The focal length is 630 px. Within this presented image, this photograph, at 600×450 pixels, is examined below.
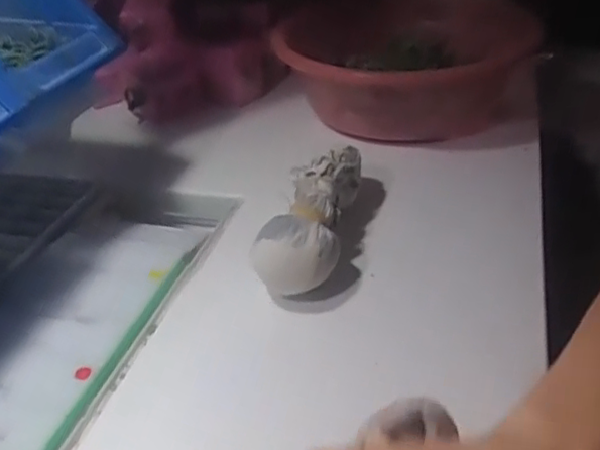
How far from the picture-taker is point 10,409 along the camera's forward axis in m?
0.371

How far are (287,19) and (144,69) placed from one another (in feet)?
1.145

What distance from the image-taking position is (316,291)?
444mm

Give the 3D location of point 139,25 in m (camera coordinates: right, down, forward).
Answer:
(-0.200, -0.248, 0.780)

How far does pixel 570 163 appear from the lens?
29.30 inches

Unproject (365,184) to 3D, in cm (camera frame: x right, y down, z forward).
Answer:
(5.9, -3.7, 55.9)

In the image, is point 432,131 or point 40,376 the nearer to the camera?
point 40,376

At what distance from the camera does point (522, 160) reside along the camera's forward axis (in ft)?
1.897

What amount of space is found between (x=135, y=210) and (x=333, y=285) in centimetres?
23.6

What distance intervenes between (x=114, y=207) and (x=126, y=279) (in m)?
0.158

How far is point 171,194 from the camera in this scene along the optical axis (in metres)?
0.590

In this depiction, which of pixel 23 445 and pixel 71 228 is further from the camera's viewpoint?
pixel 71 228

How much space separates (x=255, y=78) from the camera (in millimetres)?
716

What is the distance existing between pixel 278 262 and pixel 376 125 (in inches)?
8.93

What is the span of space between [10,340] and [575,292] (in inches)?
30.35

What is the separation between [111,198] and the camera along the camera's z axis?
60.5cm

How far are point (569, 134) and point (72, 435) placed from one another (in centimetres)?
61.0

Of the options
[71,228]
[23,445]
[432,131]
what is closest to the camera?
[23,445]

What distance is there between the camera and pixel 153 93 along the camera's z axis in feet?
2.392

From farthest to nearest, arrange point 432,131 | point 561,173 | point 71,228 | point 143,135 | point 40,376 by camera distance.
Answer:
1. point 561,173
2. point 143,135
3. point 432,131
4. point 71,228
5. point 40,376

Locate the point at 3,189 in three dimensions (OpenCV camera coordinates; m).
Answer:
(-0.282, -0.034, 0.600)

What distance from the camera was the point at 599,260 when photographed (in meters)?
0.908

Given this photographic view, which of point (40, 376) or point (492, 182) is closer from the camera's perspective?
point (40, 376)
